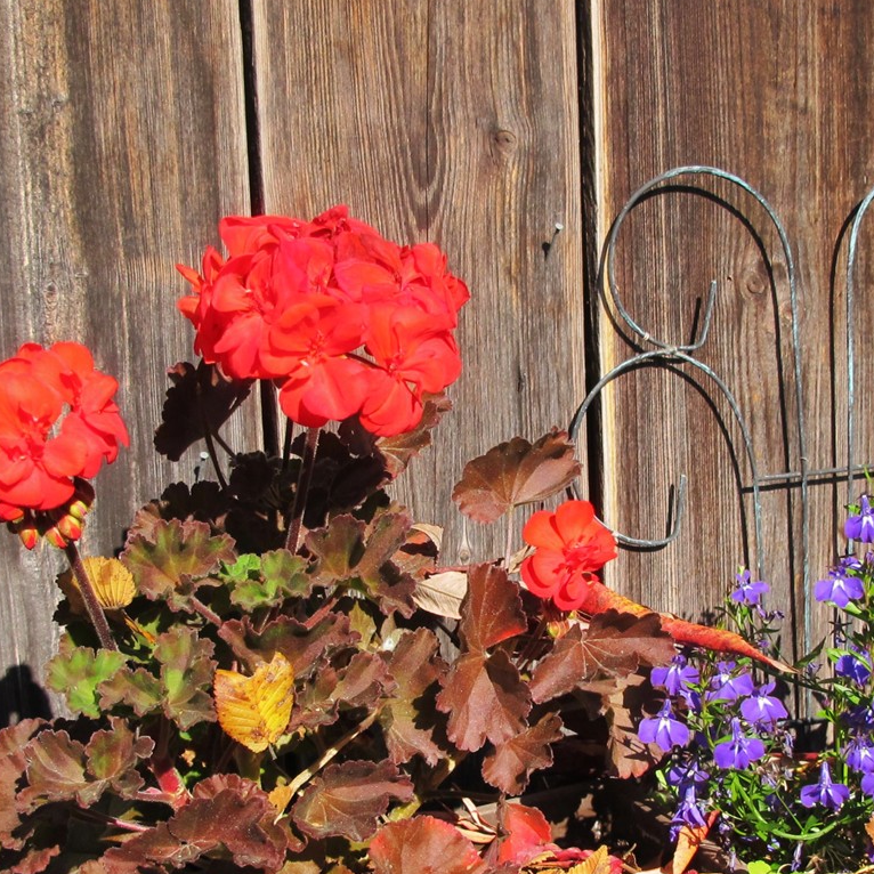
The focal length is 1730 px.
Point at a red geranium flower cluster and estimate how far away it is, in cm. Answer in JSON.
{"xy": [330, 318], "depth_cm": 67.5}
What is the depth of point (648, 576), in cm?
97.2
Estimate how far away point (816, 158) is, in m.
0.96
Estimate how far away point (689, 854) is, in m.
0.83
